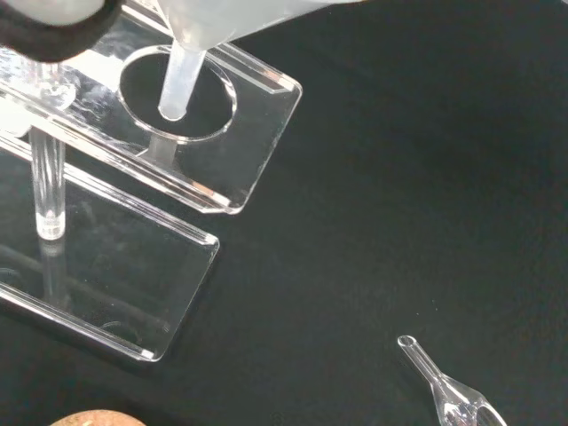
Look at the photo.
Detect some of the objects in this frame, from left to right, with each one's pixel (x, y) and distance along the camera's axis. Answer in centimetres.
1. clear acrylic rack: [212, 161], 20.3 cm
2. clear glass funnel: [457, 404], 37.1 cm

